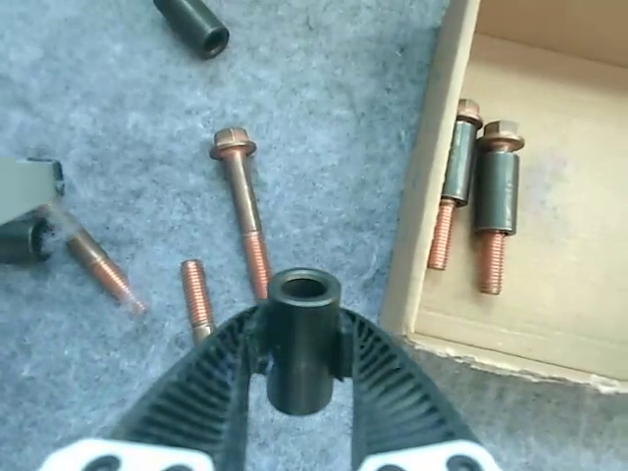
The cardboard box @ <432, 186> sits 6 inches from the camera.
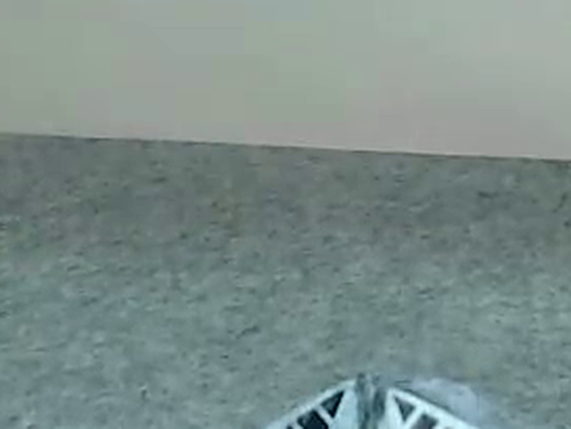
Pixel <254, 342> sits 14 inches from the camera.
